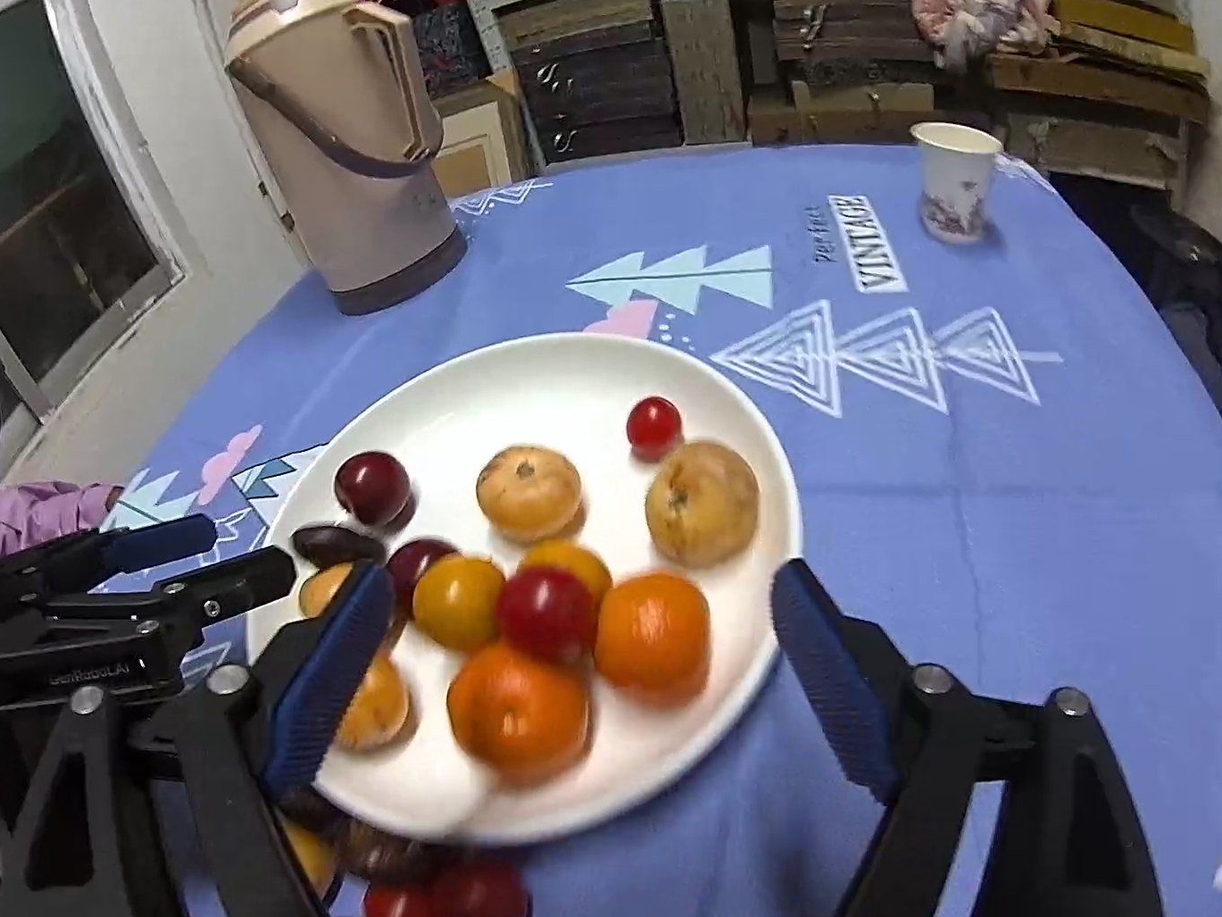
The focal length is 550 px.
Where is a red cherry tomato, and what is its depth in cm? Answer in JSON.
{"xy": [654, 425], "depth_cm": 24.9}
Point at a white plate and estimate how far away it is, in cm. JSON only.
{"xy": [565, 393], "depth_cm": 30.4}
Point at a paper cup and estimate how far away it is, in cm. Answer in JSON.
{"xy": [956, 154], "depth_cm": 28.9}
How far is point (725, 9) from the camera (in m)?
0.977
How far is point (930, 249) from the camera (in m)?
0.341
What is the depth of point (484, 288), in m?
0.467
